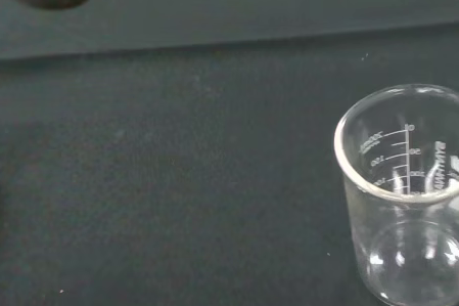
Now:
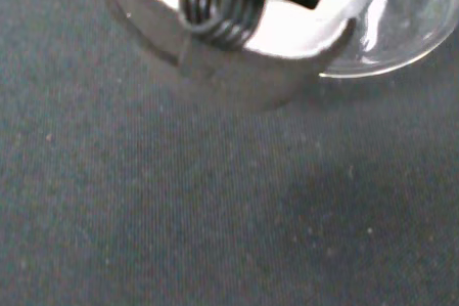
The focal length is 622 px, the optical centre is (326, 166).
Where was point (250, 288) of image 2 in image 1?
out of view
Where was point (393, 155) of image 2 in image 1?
out of view
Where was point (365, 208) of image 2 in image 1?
out of view
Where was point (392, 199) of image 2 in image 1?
out of view
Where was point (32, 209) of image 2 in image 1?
out of view
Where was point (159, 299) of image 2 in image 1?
out of view
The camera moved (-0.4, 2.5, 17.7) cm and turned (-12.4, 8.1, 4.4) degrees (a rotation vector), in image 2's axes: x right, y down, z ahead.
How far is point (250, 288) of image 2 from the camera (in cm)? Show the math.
Same point in image 1: out of view, so can't triangulate
Estimated depth ~ 12.5 cm
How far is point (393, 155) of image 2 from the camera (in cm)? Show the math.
Same point in image 1: out of view, so can't triangulate
Estimated depth ~ 13.8 cm
